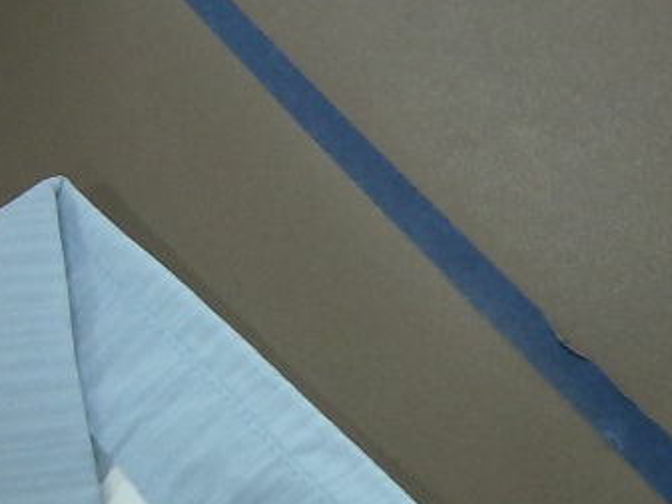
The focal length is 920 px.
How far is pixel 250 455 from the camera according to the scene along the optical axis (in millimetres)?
202

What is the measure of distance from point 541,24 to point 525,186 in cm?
4.8

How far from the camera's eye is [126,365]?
22.7 centimetres

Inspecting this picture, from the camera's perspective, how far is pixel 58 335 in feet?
0.77

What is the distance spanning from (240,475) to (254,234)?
0.07 metres

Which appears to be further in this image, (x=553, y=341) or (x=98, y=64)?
(x=98, y=64)

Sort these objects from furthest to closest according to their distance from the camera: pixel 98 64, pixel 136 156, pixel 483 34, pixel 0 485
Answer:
pixel 98 64
pixel 136 156
pixel 483 34
pixel 0 485

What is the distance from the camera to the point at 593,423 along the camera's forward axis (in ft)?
0.60

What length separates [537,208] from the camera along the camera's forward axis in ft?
0.70

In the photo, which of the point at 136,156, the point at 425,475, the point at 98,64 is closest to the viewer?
the point at 425,475

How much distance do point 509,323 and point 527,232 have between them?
0.02 meters

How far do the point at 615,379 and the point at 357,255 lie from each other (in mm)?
70

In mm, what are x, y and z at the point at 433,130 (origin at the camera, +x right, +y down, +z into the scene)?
(25, -31, 234)

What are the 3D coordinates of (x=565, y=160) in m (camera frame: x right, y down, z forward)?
(0.054, -0.022, 0.217)

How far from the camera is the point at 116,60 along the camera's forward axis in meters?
0.28

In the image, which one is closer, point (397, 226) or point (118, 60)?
point (397, 226)

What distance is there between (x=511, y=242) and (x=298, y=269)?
0.05 meters

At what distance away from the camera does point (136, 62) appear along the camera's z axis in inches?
11.06

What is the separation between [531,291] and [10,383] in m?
0.13

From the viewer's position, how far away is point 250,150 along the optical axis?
25.1cm

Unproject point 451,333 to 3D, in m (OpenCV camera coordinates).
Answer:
(0.026, 0.018, 0.205)

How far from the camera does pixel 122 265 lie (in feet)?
0.79
